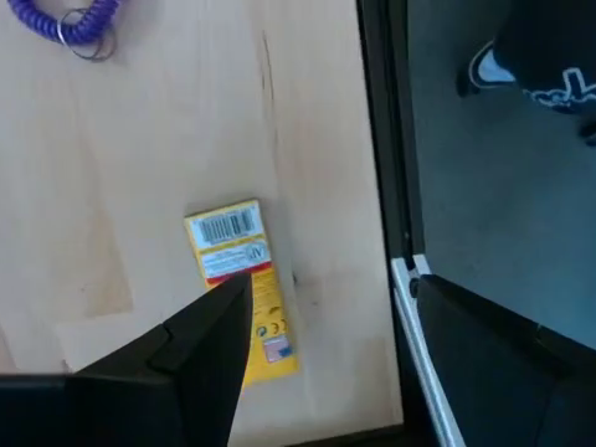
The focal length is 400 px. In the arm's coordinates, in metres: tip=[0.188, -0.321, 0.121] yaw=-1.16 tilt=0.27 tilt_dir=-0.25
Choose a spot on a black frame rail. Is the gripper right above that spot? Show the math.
Black frame rail: pixel (388, 186)
Where the gripper would land: (283, 235)
Error right in the image: about 0.056 m
Error up in the image: about 0.026 m
Image right, in the arm's axes = (cos(yaw), sin(yaw)) = (cos(-1.16), sin(-1.16)) = (0.399, -0.917)
Image up, in the arm's axes = (-sin(yaw), cos(yaw)) = (0.917, 0.399)
Move = error right * image right + error up * image up = 0.056 * (0.399, -0.917) + 0.026 * (0.917, 0.399) = (0.046, -0.041) m
New position = tip + move = (0.188, -0.321) + (0.046, -0.041) = (0.234, -0.362) m
Length of the move = sqrt(0.046^2 + (-0.041)^2) = 0.062 m
Lined up (within 0.02 m)? 0.062 >= 0.02, so no
